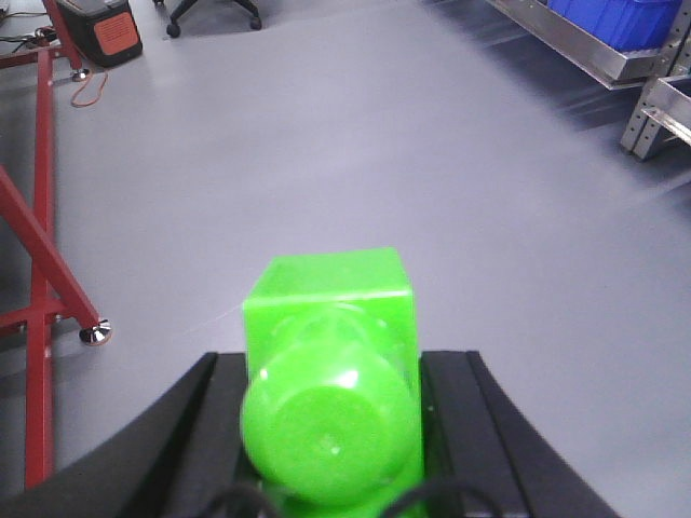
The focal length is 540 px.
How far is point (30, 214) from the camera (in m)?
1.07
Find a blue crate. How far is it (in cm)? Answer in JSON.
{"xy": [627, 24], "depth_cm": 155.6}
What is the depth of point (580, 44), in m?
1.68
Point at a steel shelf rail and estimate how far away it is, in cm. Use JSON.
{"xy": [32, 226], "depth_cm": 107.2}
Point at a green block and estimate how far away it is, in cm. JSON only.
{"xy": [332, 428], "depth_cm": 9.0}
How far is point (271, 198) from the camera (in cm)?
173.6
